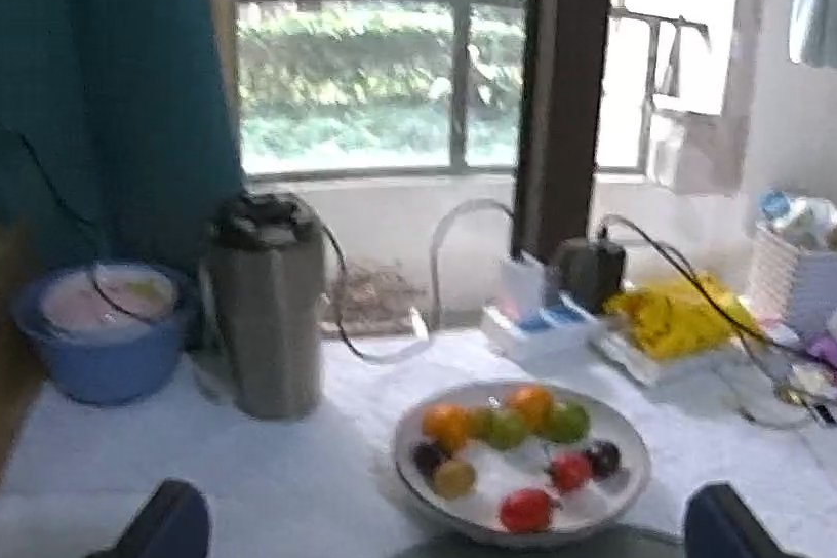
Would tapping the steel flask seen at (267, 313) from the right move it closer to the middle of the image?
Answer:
no
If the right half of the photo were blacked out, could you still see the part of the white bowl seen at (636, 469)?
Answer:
no
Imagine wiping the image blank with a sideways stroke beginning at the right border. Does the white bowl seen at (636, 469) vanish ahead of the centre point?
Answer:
yes
